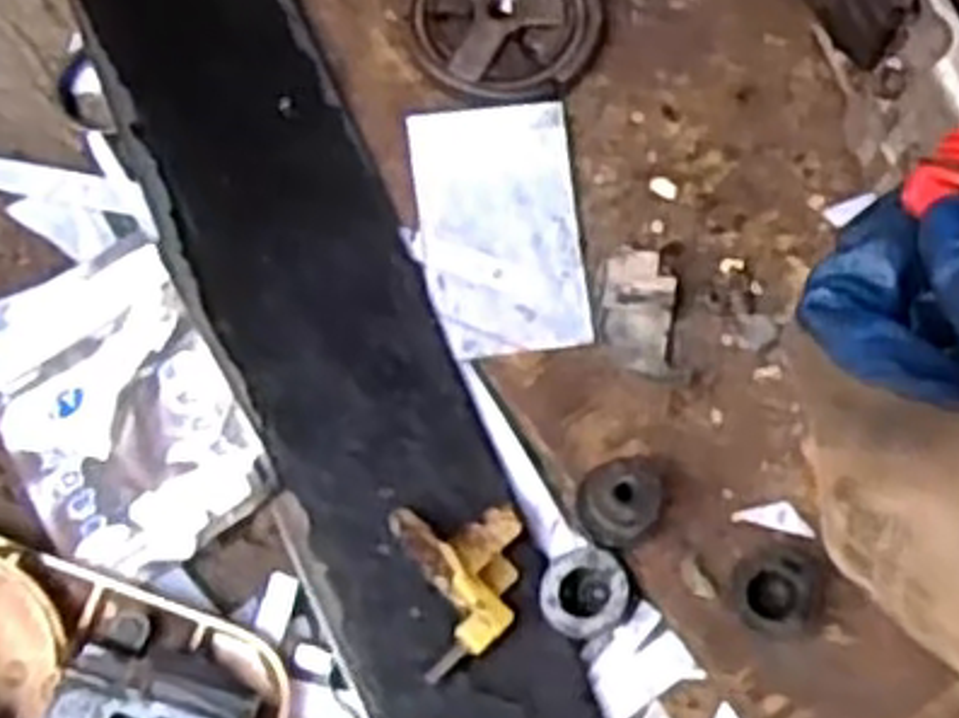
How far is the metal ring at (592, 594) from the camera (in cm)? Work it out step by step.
Endpoints: (583, 543), (583, 644)
Actual size ≈ 2.9 cm
Size in pixels = 644 - 543 = 101 px
Focal length ≈ 1500 px
Distance from the camera = focal length * actual size / size in pixels = 1500 * 2.9 / 101 = 43.1 cm
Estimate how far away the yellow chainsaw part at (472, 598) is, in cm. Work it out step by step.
Endpoints: (429, 523), (430, 683)
Actual size ≈ 4.6 cm
Size in pixels = sqrt((430 - 429)^2 + (683 - 523)^2) = 160 px
Distance from the camera = focal length * actual size / size in pixels = 1500 * 4.6 / 160 = 43.1 cm
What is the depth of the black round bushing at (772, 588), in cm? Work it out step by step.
Endpoints: (729, 590), (827, 590)
Actual size ≈ 2.8 cm
Size in pixels = 827 - 729 = 98 px
Distance from the camera = focal length * actual size / size in pixels = 1500 * 2.8 / 98 = 42.9 cm
